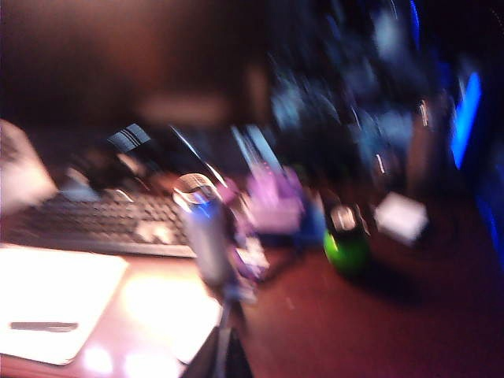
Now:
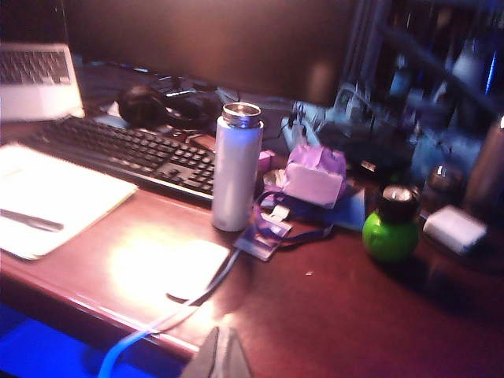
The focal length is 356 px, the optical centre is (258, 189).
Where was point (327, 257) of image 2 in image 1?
[301, 280]
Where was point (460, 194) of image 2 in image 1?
[401, 174]
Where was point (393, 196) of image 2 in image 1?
[341, 224]
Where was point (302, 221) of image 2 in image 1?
[275, 246]
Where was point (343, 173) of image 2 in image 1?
[299, 191]
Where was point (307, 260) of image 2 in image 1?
[286, 289]
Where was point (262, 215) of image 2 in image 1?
[240, 254]
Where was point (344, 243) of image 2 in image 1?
[312, 260]
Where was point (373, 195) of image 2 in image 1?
[330, 198]
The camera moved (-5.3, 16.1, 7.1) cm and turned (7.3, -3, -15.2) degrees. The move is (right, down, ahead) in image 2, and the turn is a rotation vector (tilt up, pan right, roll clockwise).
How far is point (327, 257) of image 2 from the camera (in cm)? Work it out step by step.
Same point in image 1: (301, 280)
Lens distortion: small
Corrected for the turn = (301, 280) rotated by (-7.3, 3, 15.2) degrees = (289, 342)
Shift in y = 342 - 257 = 85 px
Pixels from centre = 342 - 189 = 153 px
Depth = (focal length · move down - pixels from centre · move ahead) / shift = (356 · 16.1 - 153 · 7.1) / 85 = (5731.6 - 1086.3) / 85 = 4645.3 / 85 = 54.7 cm
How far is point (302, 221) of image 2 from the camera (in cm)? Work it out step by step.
Same point in image 1: (275, 246)
Lens distortion: small
Corrected for the turn = (275, 246) rotated by (-7.3, 3, 15.2) degrees = (272, 299)
Shift in y = 299 - 221 = 78 px
Pixels from centre = 299 - 189 = 110 px
Depth = (focal length · move down - pixels from centre · move ahead) / shift = (356 · 16.1 - 110 · 7.1) / 78 = (5731.6 - 781) / 78 = 4950.6 / 78 = 63.5 cm
